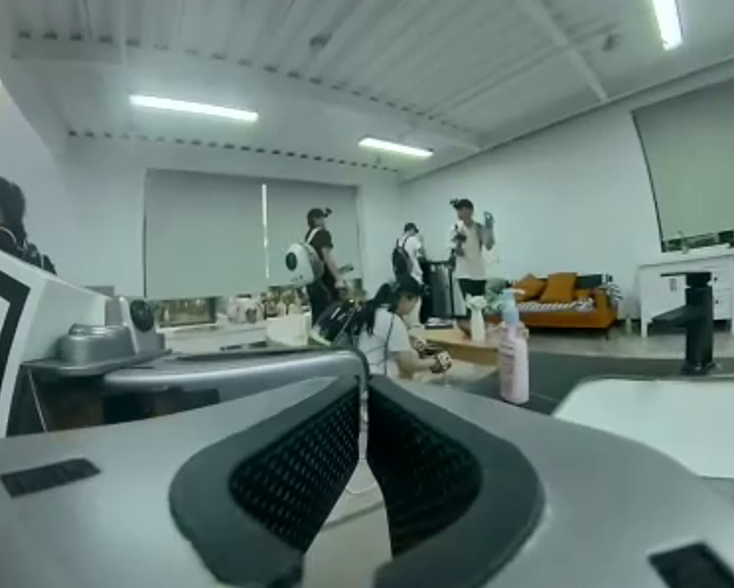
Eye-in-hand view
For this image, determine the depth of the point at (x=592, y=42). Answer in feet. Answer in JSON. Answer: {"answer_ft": 5.9}
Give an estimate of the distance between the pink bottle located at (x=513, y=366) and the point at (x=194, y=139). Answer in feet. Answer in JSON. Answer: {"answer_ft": 14.0}
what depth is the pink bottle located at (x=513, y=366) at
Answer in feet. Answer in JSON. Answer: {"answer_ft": 1.5}
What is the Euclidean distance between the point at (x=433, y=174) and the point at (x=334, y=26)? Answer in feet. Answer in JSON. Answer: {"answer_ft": 11.6}
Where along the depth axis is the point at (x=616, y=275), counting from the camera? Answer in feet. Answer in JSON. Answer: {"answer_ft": 10.1}
